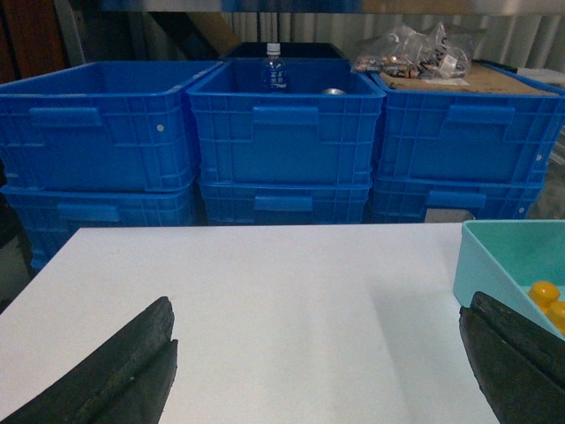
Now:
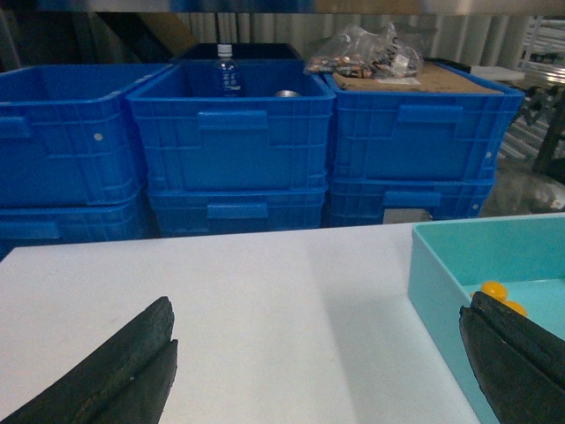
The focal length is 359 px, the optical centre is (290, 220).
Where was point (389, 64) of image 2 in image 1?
[437, 65]
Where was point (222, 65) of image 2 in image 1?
[270, 63]
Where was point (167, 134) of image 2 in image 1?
[222, 127]
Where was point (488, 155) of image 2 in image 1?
[539, 157]
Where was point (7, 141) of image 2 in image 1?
[80, 130]
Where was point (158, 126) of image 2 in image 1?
[214, 120]
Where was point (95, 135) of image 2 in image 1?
[158, 126]
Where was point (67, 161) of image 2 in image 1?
[131, 149]
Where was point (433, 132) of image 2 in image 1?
[482, 133]
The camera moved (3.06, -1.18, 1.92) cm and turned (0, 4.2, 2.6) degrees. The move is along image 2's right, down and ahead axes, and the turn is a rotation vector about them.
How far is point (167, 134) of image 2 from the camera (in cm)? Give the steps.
Same point in image 1: (222, 127)
Lens distortion: small
With the camera's turn undone = (222, 127) rotated by (0, -4.2, -2.6) degrees = (190, 129)
Parallax in x = 190 - 167 = 23 px
Pixels from centre = 190 - 290 = -100 px
Depth = (focal length · move right - pixels from centre · move ahead) / parallax = (359 · 3.06 - (-100) · 1.92) / 23 = (1098.54 - (-192)) / 23 = 1290.54 / 23 = 56.1 cm
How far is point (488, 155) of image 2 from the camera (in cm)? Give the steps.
Same point in image 1: (539, 157)
Lens distortion: small
With the camera's turn undone = (539, 157) rotated by (0, -4.2, -2.6) degrees = (499, 150)
Parallax in x = 499 - 488 = 11 px
Pixels from centre = 499 - 290 = 209 px
Depth = (focal length · move right - pixels from centre · move ahead) / parallax = (359 · 3.06 - 209 · 1.92) / 11 = (1098.54 - 401.28) / 11 = 697.26 / 11 = 63.4 cm
